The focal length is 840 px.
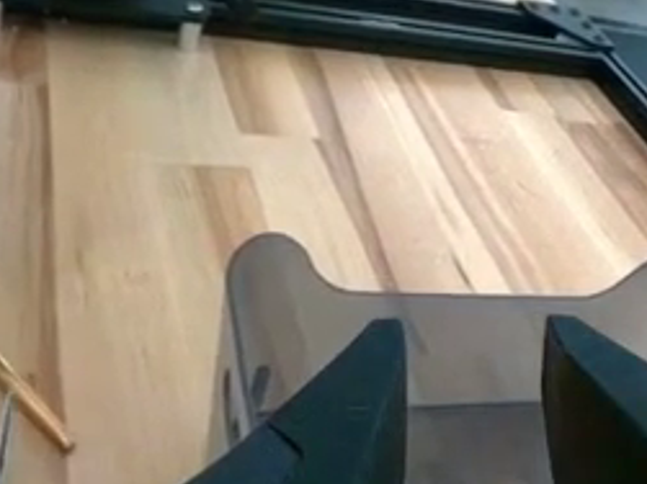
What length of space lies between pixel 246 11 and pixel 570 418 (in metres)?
0.459

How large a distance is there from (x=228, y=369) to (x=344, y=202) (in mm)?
193

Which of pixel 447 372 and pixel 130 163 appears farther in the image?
pixel 130 163

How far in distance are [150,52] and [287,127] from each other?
0.305 feet

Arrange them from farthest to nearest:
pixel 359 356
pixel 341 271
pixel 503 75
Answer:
pixel 503 75, pixel 341 271, pixel 359 356

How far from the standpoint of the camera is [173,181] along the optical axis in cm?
40.2

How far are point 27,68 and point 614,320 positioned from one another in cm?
31.6

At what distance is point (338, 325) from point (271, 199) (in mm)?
132

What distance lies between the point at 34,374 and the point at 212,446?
6.7 centimetres

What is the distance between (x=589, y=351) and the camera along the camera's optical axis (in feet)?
0.304

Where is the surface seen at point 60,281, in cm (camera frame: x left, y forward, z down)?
(10.1, 33.8, 1.5)

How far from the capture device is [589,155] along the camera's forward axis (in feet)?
1.729

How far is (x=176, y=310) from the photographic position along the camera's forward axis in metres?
0.342

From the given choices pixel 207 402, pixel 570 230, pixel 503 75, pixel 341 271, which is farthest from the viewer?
pixel 503 75

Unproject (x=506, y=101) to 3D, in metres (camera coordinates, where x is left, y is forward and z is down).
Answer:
(-0.125, 0.554, -0.095)

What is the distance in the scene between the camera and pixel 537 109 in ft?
1.834

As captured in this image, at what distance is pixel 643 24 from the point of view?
314.9 cm

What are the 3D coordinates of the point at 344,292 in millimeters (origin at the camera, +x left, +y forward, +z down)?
(-8, 285, 17)

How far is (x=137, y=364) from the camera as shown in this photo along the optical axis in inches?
12.51

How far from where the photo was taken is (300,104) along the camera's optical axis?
1.582ft

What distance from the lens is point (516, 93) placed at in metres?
0.567

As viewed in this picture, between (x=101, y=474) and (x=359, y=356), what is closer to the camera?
(x=359, y=356)

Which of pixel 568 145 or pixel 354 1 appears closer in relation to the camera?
pixel 568 145
